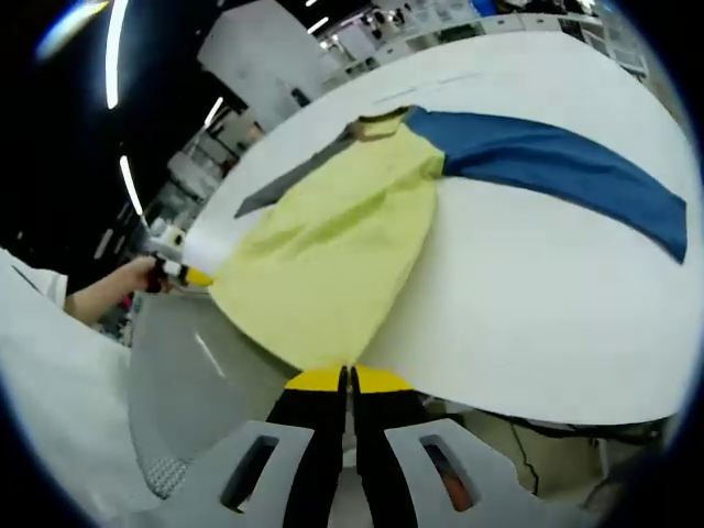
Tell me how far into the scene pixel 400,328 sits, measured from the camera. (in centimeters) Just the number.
17.7
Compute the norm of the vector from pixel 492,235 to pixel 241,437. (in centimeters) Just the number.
20.4
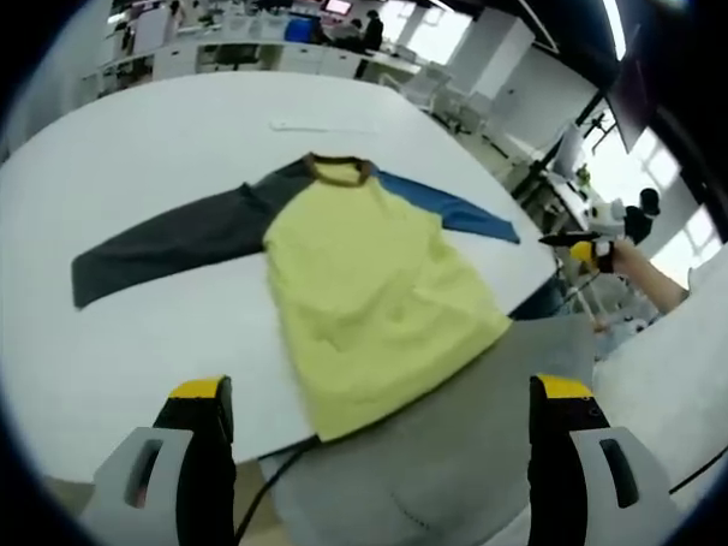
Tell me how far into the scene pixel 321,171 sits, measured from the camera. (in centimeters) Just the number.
44.0
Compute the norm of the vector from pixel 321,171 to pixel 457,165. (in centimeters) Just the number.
49.8
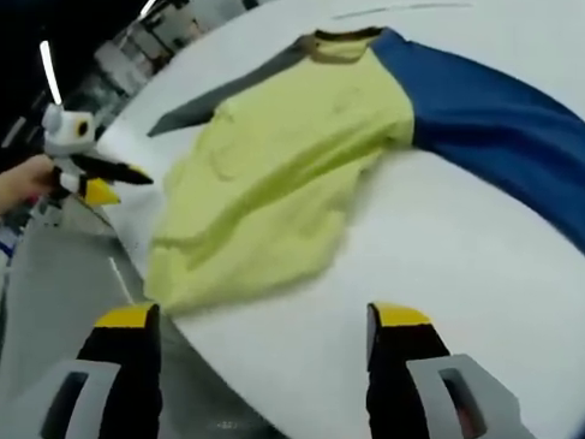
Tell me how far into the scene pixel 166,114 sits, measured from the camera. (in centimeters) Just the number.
56.8
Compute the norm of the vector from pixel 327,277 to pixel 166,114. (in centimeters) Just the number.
61.5
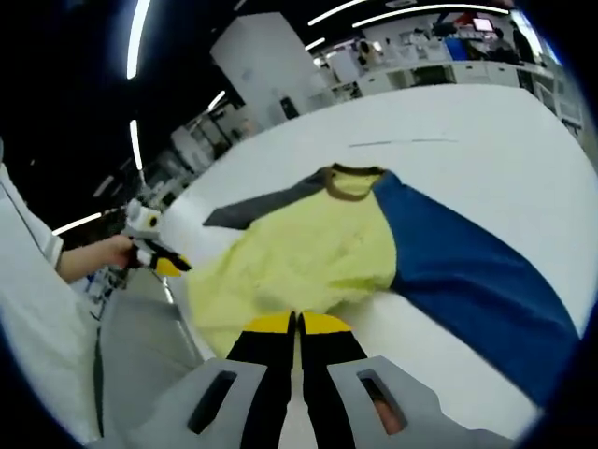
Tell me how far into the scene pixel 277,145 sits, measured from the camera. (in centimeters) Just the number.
90.0
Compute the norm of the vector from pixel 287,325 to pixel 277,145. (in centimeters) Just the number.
92.1
